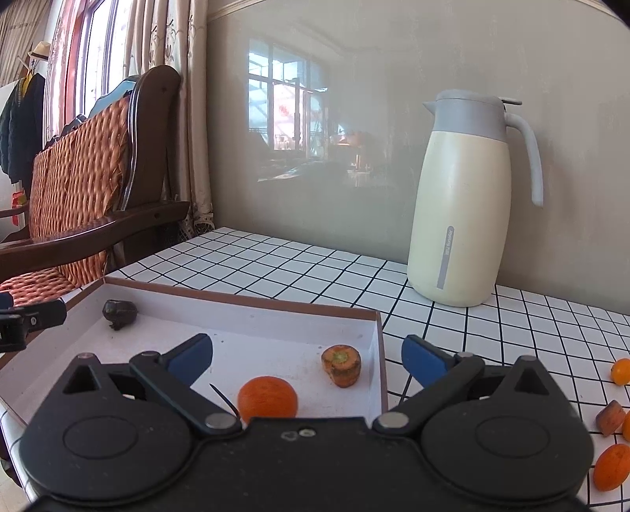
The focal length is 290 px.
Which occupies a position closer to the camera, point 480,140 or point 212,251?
point 480,140

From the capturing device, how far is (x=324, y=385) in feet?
0.768

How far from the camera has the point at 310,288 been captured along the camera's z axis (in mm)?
397

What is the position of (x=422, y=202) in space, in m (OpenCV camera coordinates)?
(0.146, -0.082, 0.346)

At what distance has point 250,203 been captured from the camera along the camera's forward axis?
640 mm

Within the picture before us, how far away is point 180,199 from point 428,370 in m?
0.685

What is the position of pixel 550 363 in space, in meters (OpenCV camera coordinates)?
(0.267, 0.106, 0.228)

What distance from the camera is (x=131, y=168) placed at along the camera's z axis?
534 mm

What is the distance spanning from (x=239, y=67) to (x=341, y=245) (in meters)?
0.457

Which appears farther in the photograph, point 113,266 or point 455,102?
point 113,266

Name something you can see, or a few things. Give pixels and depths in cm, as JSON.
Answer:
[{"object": "orange fruit", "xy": [268, 398], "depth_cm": 18.1}, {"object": "carrot stub", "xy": [341, 365], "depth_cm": 22.8}]

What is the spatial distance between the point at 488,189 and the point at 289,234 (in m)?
0.410

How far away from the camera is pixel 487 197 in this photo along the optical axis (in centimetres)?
28.8

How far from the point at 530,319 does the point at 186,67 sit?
32.68 inches

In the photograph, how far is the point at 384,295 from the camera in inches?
14.95

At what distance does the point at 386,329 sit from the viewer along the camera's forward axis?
311mm

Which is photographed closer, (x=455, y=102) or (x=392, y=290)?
(x=455, y=102)

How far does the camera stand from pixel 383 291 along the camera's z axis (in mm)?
388
